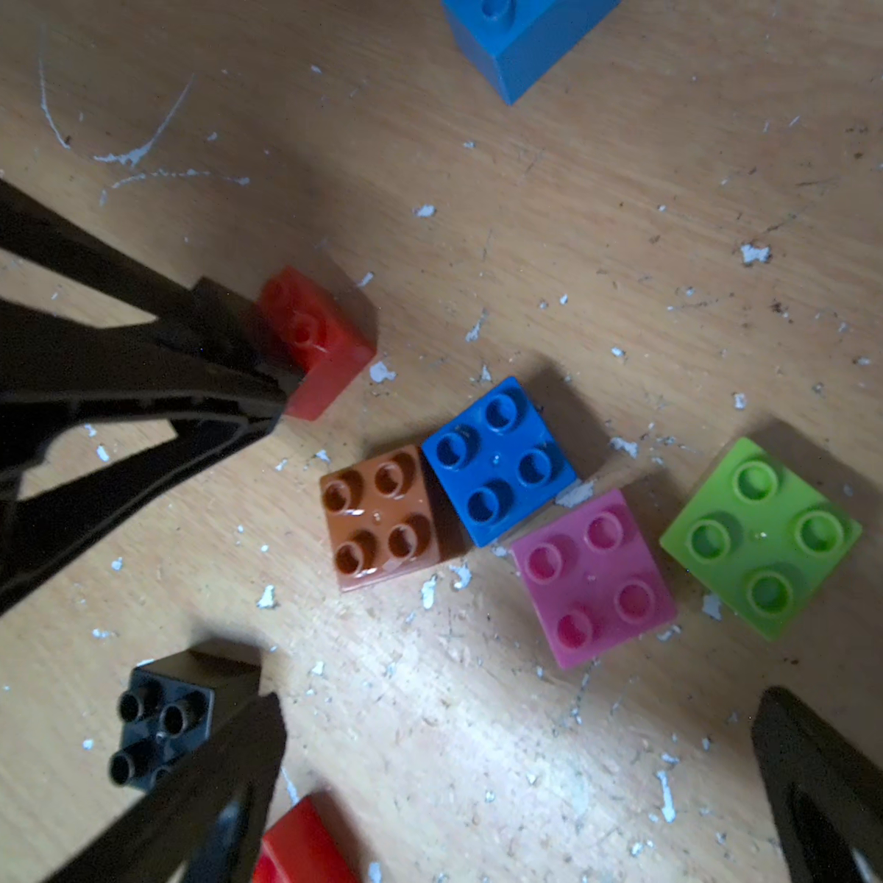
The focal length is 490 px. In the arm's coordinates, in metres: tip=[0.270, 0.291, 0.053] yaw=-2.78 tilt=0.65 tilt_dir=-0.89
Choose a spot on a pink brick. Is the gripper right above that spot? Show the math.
Pink brick: at (594, 576)
Where the gripper would land: (547, 655)
Error right in the picture ~ 0.015 m
Error up in the picture ~ 0.023 m
Picture right, in the arm's axes = (cos(yaw), sin(yaw)) = (cos(-2.78), sin(-2.78)) = (-0.935, -0.354)
Picture up, in the arm's axes = (-sin(yaw), cos(yaw)) = (0.354, -0.935)
Move = error right * picture right + error up * picture up = 0.015 * (-0.935, -0.354) + 0.023 * (0.354, -0.935) = (-0.006, -0.027) m
Goal = tip + move = (0.270, 0.291) + (-0.006, -0.027) = (0.264, 0.264) m
Length of the move = sqrt((-0.006)**2 + (-0.027)**2) = 0.028 m
Lined up (within 0.02 m)? 0.028 >= 0.02, so no
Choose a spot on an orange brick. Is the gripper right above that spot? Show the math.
Orange brick: at (379, 521)
Where the gripper would land: (547, 655)
Error right in the picture ~ -0.043 m
Error up in the picture ~ 0.036 m
Picture right, in the arm's axes = (cos(yaw), sin(yaw)) = (cos(-2.78), sin(-2.78)) = (-0.935, -0.354)
Picture up, in the arm's axes = (-sin(yaw), cos(yaw)) = (0.354, -0.935)
Move = error right * picture right + error up * picture up = -0.043 * (-0.935, -0.354) + 0.036 * (0.354, -0.935) = (0.053, -0.018) m
Goal = tip + move = (0.270, 0.291) + (0.053, -0.018) = (0.323, 0.273) m
Length of the move = sqrt(0.053**2 + (-0.018)**2) = 0.056 m
Lined up (within 0.02 m)? 0.056 >= 0.02, so no
